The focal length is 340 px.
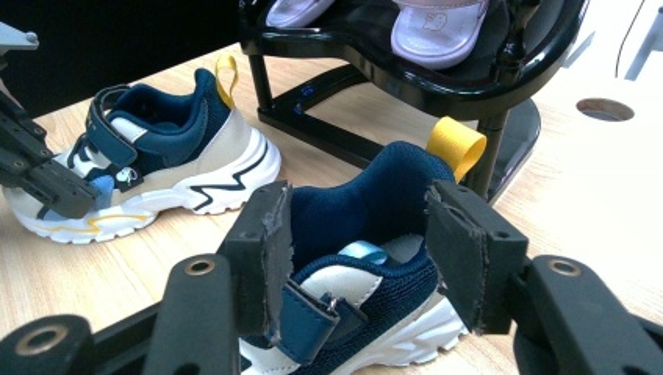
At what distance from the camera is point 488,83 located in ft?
0.635

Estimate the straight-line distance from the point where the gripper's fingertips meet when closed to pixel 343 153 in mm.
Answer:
213

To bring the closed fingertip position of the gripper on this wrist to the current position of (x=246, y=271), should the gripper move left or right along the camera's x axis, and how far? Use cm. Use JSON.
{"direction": "left", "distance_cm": 2.6}

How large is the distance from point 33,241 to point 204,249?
15.2 centimetres

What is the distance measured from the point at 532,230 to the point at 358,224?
144 mm

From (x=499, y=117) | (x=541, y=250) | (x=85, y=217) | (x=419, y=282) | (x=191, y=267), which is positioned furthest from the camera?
(x=85, y=217)

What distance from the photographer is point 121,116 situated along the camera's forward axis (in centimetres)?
23.6

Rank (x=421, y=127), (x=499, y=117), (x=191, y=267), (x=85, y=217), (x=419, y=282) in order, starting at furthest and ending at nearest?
(x=421, y=127), (x=85, y=217), (x=499, y=117), (x=419, y=282), (x=191, y=267)

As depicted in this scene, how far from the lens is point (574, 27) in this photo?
0.195m

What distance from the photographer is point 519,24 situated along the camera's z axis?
0.171 meters

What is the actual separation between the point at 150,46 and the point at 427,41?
0.641 metres

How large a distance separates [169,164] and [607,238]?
316 millimetres

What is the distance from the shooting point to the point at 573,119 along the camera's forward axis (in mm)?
342

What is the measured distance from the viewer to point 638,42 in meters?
1.314

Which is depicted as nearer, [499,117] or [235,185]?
[499,117]

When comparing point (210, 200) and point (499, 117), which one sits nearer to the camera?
point (499, 117)

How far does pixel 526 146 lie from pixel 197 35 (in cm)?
67.1

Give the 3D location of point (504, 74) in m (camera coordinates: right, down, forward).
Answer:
(0.096, -0.063, 0.188)

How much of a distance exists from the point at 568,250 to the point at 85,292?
336mm

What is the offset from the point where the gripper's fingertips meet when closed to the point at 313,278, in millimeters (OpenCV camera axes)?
(-15, 27, 12)

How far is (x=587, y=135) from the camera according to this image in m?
0.320

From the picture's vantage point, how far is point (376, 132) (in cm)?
35.8

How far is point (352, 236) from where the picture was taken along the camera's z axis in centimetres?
18.7

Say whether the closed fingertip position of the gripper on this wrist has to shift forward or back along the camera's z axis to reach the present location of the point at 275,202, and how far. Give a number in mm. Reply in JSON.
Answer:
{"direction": "back", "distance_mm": 24}

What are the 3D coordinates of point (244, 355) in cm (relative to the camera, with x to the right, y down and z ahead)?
(-3.3, 6.5, 13.1)

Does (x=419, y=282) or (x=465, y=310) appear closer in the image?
(x=465, y=310)

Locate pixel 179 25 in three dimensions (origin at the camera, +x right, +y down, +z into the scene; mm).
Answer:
(-304, -324, 677)
